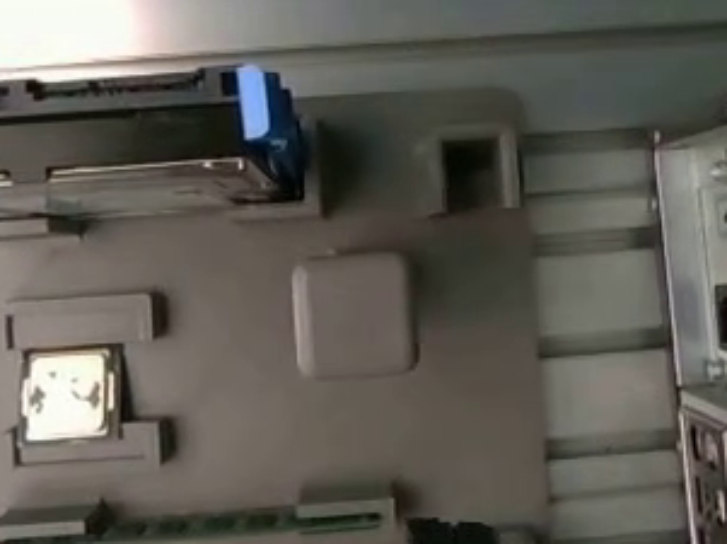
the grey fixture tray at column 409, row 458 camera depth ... 37.1 cm.
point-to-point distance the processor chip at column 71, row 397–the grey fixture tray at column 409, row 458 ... 12.8 cm.
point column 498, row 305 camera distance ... 37.0 cm.
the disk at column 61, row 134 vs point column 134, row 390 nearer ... The disk at column 61, row 134.
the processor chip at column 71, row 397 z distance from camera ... 35.8 cm.
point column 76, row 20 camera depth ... 37.0 cm.
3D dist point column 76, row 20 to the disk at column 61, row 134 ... 17.2 cm.
